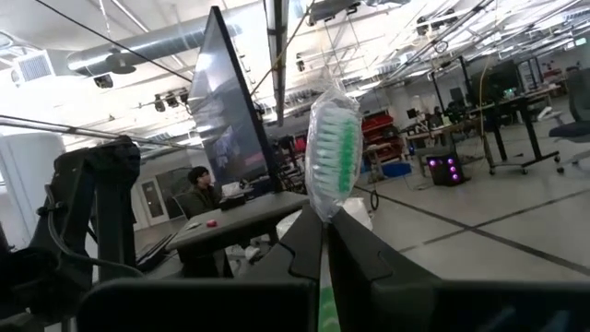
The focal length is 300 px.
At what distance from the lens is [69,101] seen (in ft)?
12.27

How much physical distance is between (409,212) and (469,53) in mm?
3269

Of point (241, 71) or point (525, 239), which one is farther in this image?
point (525, 239)

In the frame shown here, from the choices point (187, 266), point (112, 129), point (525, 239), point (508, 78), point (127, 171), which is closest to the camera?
point (127, 171)

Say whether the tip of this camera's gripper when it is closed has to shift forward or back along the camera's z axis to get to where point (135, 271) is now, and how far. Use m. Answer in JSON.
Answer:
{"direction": "forward", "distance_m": 0.339}

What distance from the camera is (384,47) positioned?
17.007ft

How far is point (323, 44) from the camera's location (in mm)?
4997

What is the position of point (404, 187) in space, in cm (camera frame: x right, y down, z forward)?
(189.9, 36.2, 516.9)

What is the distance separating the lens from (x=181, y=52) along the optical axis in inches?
134.82

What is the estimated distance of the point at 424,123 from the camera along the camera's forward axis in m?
5.30

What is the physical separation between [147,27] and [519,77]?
471.3 cm

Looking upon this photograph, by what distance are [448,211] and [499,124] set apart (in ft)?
6.88

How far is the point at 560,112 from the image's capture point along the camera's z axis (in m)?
3.92

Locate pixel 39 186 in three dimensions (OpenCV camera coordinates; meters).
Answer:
(-2.945, 0.230, 3.411)

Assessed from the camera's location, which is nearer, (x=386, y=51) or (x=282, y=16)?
(x=282, y=16)

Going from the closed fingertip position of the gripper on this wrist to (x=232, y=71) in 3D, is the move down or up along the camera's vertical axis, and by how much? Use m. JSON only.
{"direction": "up", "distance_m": 0.256}

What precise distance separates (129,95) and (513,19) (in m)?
6.27

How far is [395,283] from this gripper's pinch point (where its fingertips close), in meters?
0.05

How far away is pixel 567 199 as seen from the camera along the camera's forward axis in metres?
2.75

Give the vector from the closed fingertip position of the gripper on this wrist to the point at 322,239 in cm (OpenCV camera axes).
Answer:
(-0.3, 0.1, -3.0)

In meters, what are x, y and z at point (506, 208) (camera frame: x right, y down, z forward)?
(2.133, 0.424, 2.980)

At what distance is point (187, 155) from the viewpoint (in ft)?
16.41

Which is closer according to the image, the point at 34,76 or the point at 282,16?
the point at 282,16

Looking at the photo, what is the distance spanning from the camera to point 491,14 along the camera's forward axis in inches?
192.64

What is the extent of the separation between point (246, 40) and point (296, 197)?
3137 millimetres

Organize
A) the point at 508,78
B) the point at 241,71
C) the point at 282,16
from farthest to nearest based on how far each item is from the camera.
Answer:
the point at 508,78, the point at 282,16, the point at 241,71

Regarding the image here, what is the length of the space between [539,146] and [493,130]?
0.65 m
